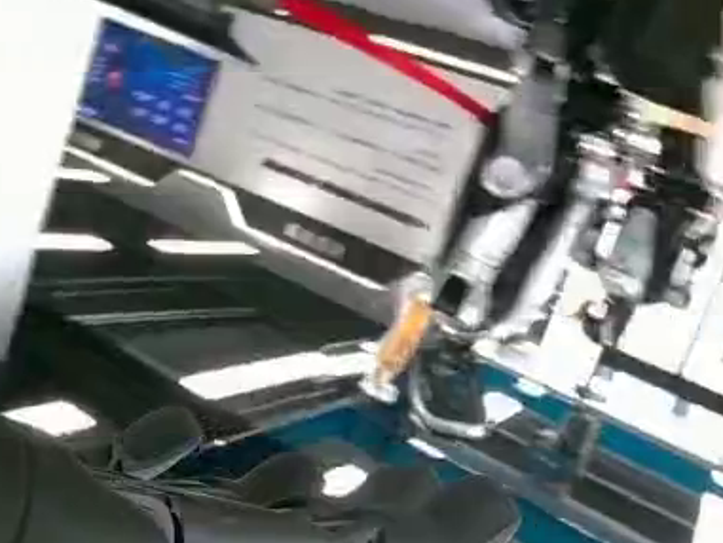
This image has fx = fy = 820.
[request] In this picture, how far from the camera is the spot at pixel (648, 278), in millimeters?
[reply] ~4096 millimeters
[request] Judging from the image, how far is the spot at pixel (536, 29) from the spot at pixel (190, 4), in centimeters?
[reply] ~73.5 centimeters
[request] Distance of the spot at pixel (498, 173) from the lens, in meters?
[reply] ~1.717 meters
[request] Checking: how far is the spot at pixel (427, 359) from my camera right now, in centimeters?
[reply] ~199.6 centimeters
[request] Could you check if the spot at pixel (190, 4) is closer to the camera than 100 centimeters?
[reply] No
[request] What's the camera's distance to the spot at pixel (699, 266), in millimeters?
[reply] ~4151 millimeters
